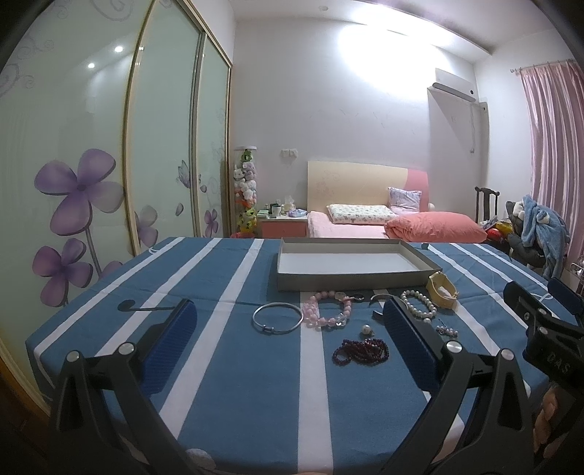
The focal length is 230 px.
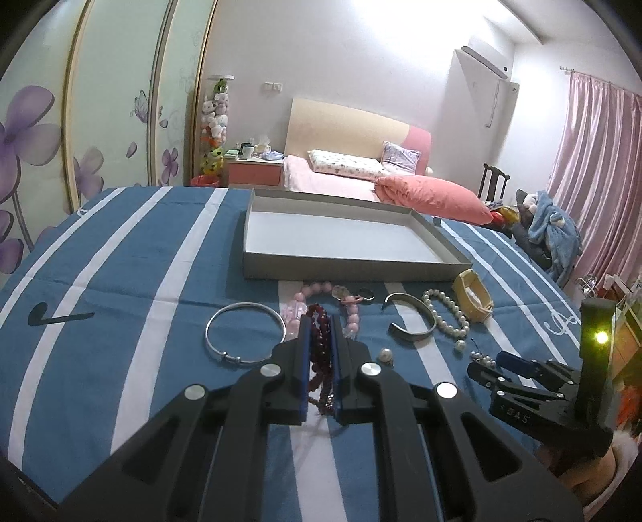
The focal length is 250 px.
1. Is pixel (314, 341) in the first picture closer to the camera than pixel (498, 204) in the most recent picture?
Yes.
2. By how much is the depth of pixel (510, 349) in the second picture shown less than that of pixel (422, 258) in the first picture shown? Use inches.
8.5 inches.
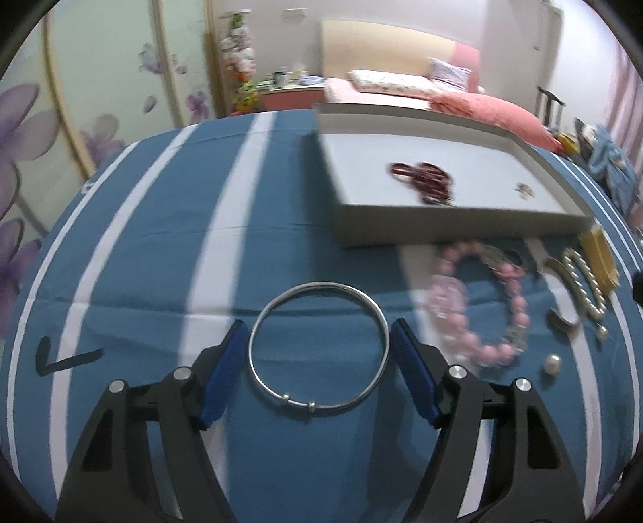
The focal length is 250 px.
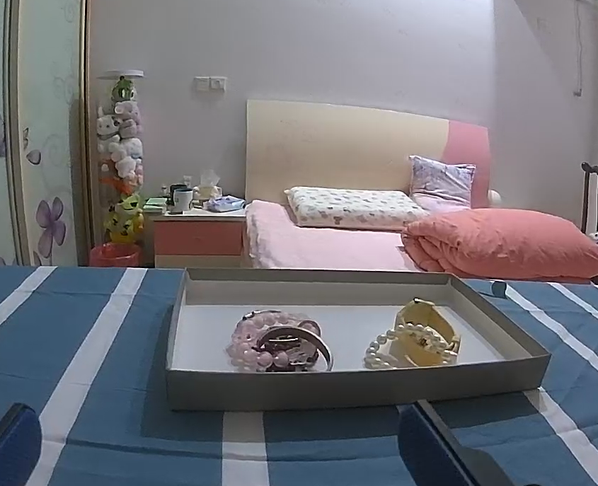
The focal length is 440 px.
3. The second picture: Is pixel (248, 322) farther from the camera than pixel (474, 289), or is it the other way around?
Pixel (474, 289).
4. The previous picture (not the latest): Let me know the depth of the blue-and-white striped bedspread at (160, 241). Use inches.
6.4 inches.
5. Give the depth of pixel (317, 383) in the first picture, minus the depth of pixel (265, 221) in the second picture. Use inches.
-7.2 inches.
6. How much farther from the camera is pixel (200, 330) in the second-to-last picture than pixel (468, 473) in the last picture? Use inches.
1.8 inches.
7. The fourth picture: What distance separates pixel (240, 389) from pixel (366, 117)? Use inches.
88.6 inches.
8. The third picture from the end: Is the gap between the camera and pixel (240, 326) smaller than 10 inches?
Yes.
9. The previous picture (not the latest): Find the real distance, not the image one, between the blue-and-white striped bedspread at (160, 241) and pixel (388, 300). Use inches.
6.7 inches.
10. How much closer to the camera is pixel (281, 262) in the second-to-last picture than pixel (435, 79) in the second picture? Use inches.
67.5 inches.
